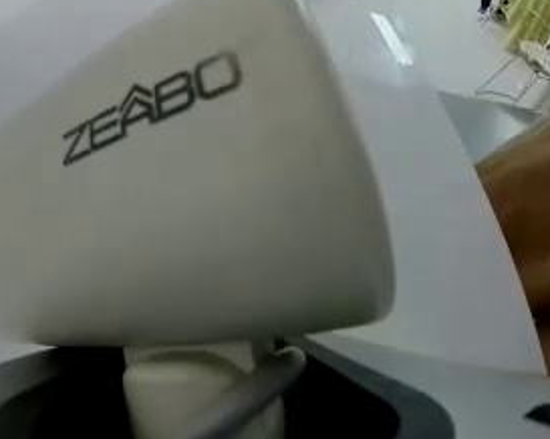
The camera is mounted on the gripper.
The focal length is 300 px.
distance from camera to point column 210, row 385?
Approx. 64 mm

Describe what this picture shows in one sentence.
A cream-coloured appliance that looks like a hair dryer, marked ZEABO, is seen close up in front of a glossy white surface, with dark parts around its lower end.

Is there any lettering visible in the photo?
Yes, there is.

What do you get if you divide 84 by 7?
Dividing 84 by 7 gives 12.

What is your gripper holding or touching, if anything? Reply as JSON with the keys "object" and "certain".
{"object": "cream-coloured appliance that looks like a hair dryer", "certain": false}

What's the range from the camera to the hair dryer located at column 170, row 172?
Approx. 49 mm

